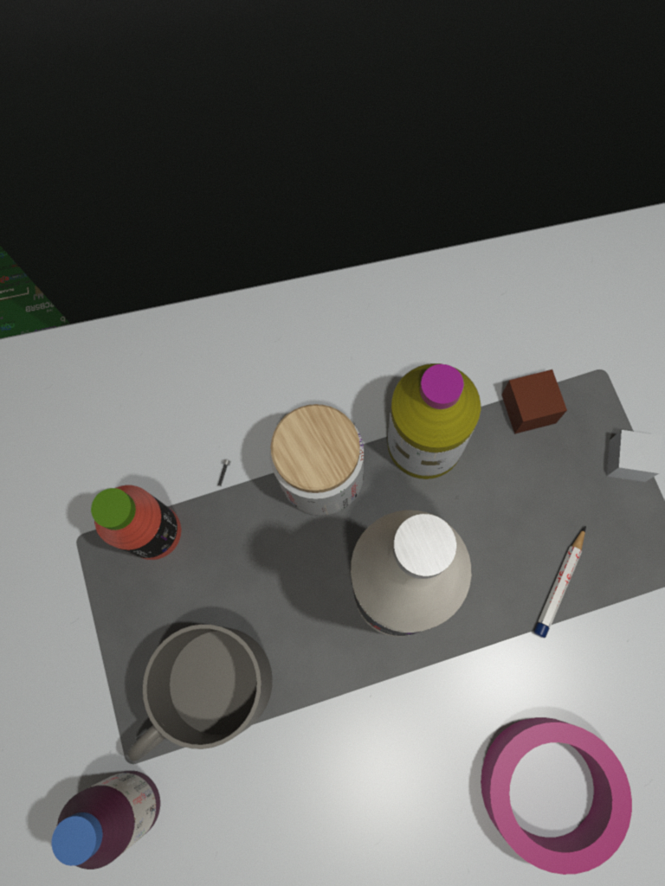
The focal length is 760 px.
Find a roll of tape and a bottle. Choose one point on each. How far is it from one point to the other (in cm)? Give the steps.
Roll of tape: pixel (602, 812), depth: about 58.1 cm
Bottle: pixel (431, 420), depth: about 56.1 cm
Gap across the image: about 32.9 cm
Depth gap = 58.1 - 56.1 = 2.0 cm
Distance = sqrt(gap across the image^2 + depth gap^2) = sqrt(32.9^2 + 2.0^2) = 33.0 cm
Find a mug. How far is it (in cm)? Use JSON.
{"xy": [203, 688], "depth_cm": 63.9}
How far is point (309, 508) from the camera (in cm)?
64.5
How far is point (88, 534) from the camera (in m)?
0.682
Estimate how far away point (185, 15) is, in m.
0.679
